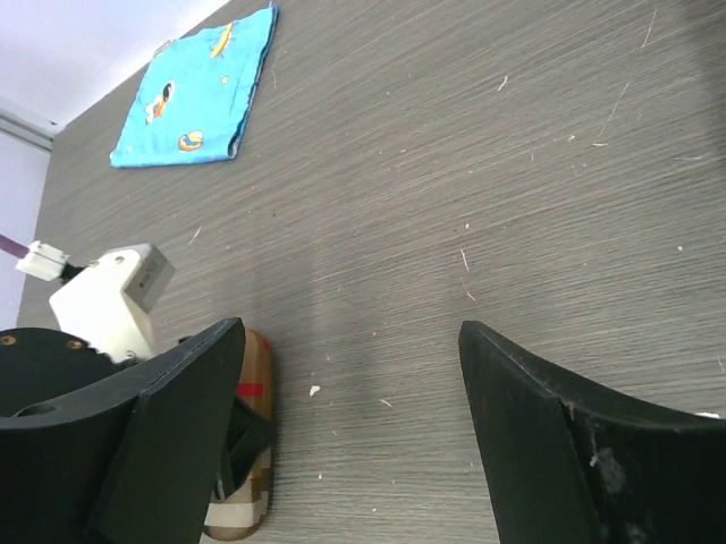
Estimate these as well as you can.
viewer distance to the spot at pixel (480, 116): 33 centimetres.
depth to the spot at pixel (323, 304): 37 centimetres.
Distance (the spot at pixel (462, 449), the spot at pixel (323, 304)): 15 centimetres.
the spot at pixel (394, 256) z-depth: 34 centimetres.
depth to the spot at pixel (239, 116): 49 centimetres.
